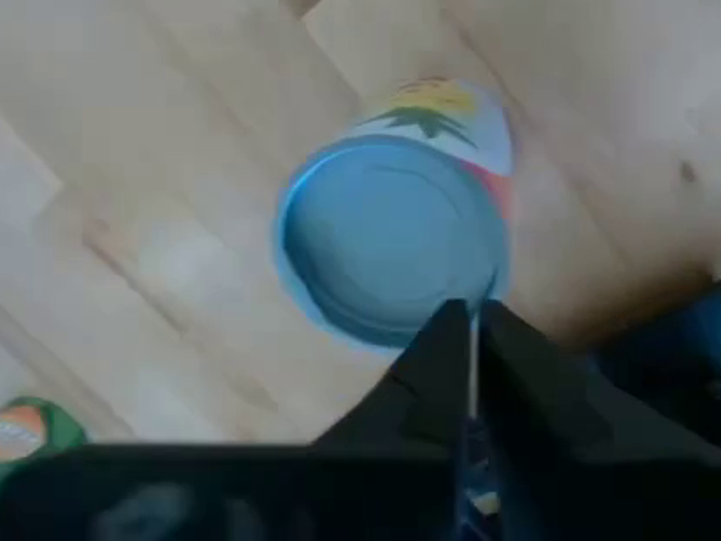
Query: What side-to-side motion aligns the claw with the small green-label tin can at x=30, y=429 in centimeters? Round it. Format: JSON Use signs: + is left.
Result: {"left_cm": 23}
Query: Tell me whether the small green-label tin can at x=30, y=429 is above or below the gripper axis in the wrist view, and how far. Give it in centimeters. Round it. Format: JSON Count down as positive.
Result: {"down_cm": 16}
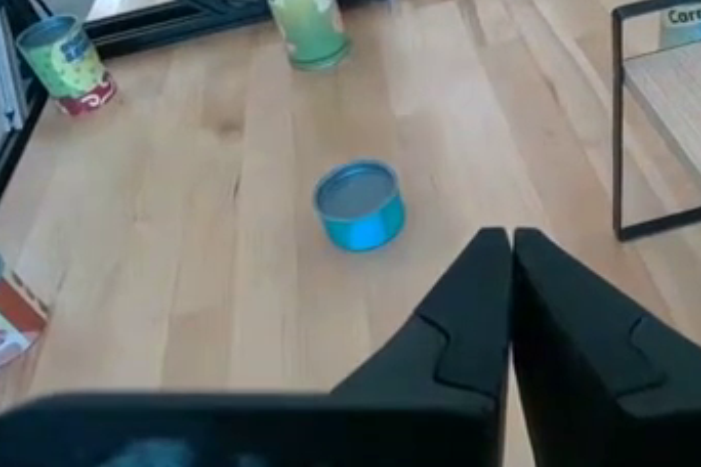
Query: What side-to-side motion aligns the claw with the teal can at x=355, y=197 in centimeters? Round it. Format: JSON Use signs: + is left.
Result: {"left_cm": 8}
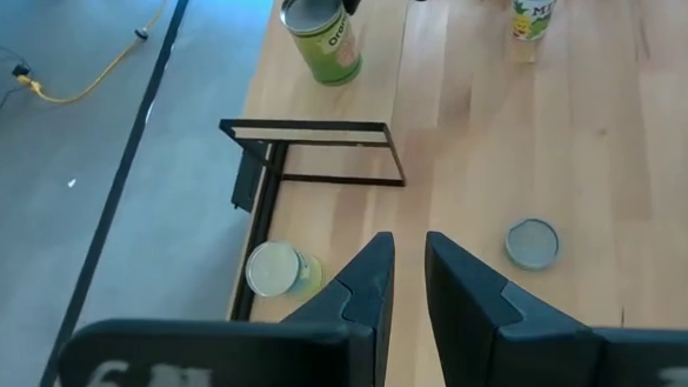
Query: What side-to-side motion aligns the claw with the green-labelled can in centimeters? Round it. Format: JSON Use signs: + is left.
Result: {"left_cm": 7}
